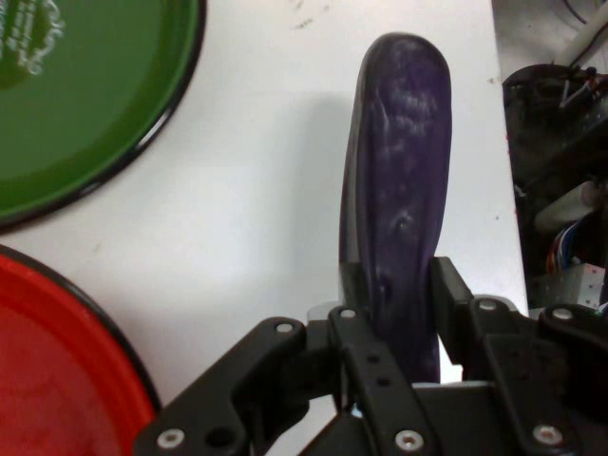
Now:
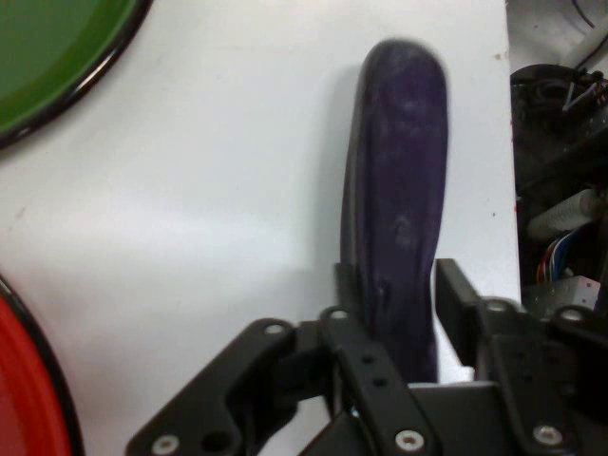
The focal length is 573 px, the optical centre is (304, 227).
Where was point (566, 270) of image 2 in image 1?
[573, 258]
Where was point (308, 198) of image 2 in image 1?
[335, 217]
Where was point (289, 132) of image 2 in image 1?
[315, 162]
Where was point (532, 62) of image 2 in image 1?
[527, 63]
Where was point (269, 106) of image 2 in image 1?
[296, 141]
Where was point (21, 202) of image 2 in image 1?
[96, 239]
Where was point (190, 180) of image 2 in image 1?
[235, 209]
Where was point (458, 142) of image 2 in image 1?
[460, 158]
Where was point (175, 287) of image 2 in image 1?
[230, 301]
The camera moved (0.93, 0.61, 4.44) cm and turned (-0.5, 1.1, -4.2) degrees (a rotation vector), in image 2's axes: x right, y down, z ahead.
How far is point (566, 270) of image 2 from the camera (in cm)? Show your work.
Match in image 1: (573, 258)
Lens distortion: small
With the camera's turn undone = (573, 258) rotated by (0.5, -1.1, 4.2) degrees = (557, 272)
Shift in x = 557 - 566 = -9 px, too small to triangulate
Estimated depth ~ 63.7 cm
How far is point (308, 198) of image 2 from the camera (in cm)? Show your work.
Match in image 1: (335, 217)
Lens distortion: small
With the camera's turn undone = (335, 217) rotated by (0.5, -1.1, 4.2) degrees = (325, 214)
Shift in x = 325 - 308 = 17 px
Pixels from centre = 325 - 304 = 21 px
Depth = (focal length * move right - pixels from centre * move ahead) / shift = (573 * 0.93 - 21 * 4.44) / 17 = (532.89 - 93.24) / 17 = 439.65 / 17 = 25.9 cm
